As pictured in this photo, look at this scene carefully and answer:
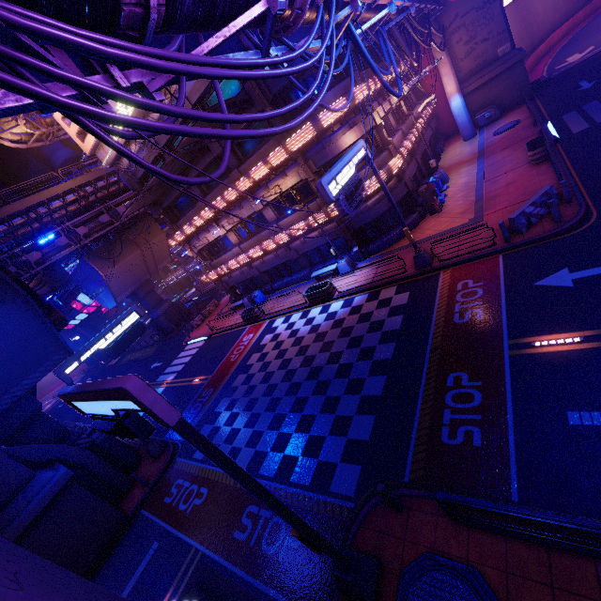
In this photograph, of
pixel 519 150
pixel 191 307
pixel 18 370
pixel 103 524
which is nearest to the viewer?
pixel 103 524

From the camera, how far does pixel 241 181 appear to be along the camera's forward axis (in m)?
21.1

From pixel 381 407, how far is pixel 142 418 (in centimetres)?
790

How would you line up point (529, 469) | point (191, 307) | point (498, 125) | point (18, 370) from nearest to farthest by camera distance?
point (529, 469), point (18, 370), point (498, 125), point (191, 307)

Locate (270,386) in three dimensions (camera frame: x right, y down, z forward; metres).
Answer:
(-1.62, 4.70, 16.45)

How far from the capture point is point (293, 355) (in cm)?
1761

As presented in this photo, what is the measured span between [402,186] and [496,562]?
19281mm

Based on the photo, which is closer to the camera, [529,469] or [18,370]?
[529,469]

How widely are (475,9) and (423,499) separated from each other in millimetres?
38175

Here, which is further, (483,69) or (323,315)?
(483,69)

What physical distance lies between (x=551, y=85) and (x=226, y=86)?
3026 centimetres

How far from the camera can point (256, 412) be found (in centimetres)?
1532

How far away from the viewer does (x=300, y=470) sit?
10.9m

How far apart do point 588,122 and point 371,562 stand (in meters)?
25.9

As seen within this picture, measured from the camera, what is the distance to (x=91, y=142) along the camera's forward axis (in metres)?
23.4

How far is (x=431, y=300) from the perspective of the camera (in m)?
14.0

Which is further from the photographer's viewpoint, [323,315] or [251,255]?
[251,255]

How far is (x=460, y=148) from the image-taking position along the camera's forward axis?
94.9 ft

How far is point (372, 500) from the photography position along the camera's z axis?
8.41m

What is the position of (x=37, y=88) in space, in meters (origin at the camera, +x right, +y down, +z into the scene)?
(-2.39, -1.92, 2.72)

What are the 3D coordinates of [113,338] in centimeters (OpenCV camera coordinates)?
(-1079, 219, 1731)

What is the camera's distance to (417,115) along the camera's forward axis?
27.7 metres

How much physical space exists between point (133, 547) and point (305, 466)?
8924 mm
